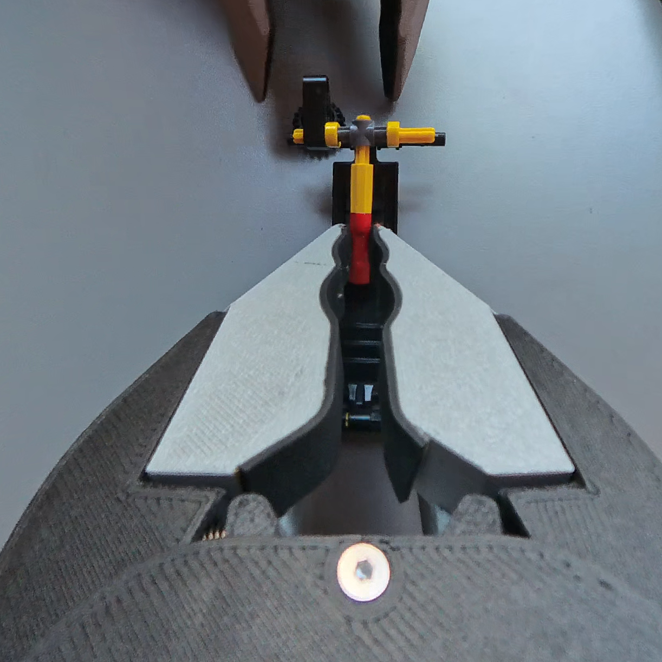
The camera depth at pixel (527, 250) is 15.3 centimetres.
The distance of pixel (476, 211) from pixel (532, 499) is about 12.1 centimetres.
As far as I can tell, pixel (532, 499) is 6.3 centimetres from the camera.
The distance between the lens and pixel (541, 148) is 15.9 centimetres.
Seen from the camera, pixel (476, 211) lies at a depth of 15.8 centimetres.
